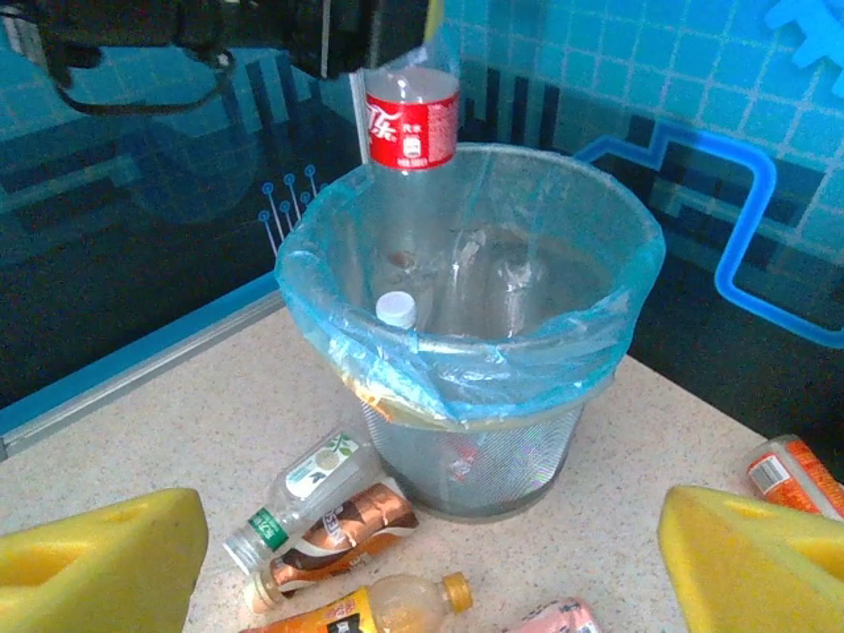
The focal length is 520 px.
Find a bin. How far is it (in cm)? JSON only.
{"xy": [463, 348], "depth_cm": 31.2}
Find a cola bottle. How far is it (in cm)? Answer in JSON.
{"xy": [409, 125], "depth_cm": 32.8}
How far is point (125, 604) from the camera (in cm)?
7.0
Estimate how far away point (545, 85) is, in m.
0.566
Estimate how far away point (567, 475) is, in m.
0.547
